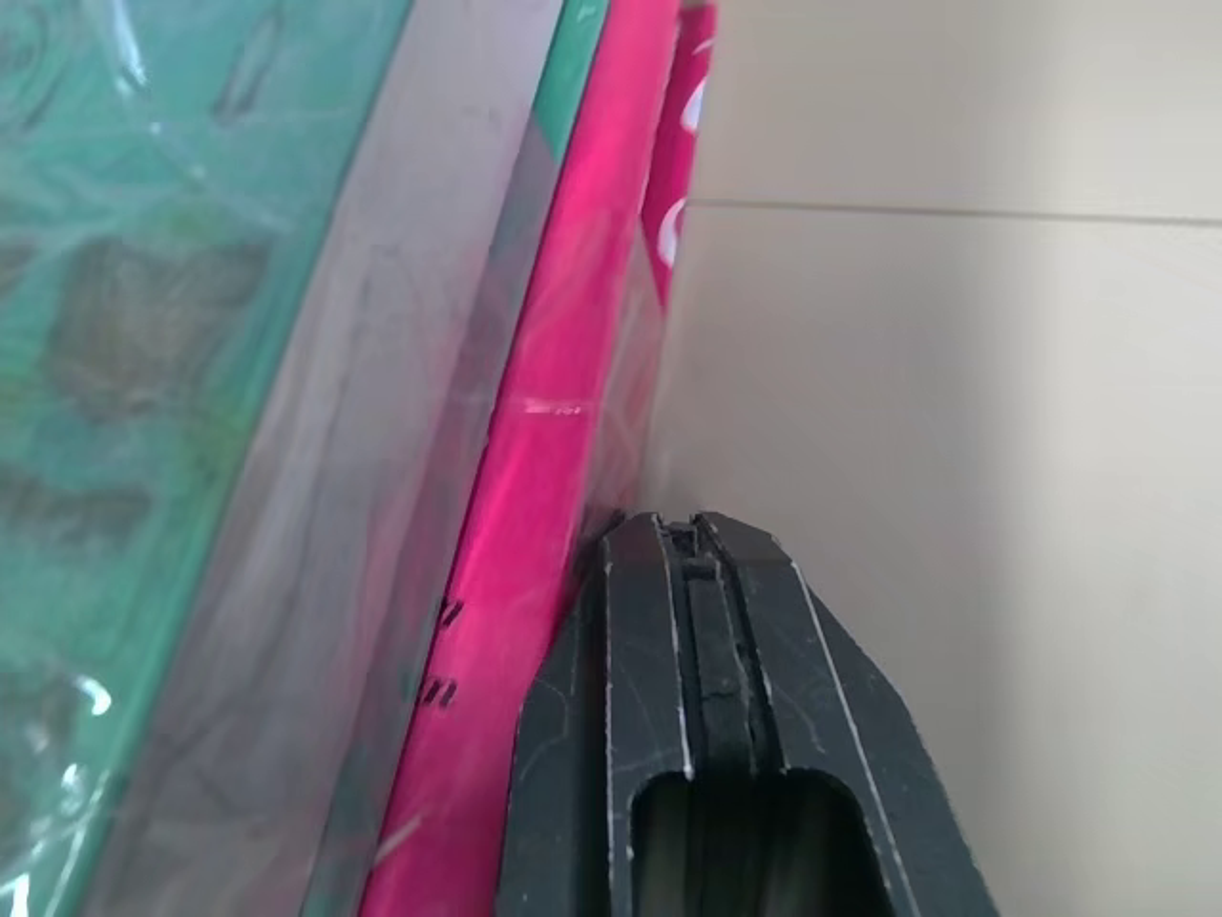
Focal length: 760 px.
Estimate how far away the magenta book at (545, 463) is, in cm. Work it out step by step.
Real size ≈ 1.2 cm
Opposite edges: (486, 450), (588, 474)
Apparent size = √((588 − 486)² + (474 − 450)²) = 105 px
Distance from the camera = focal length × real size / apparent size = 760 × 1.2 / 105 = 8.7 cm
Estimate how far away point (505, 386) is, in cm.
9.0
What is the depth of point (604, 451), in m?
0.09
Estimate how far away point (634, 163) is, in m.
0.10
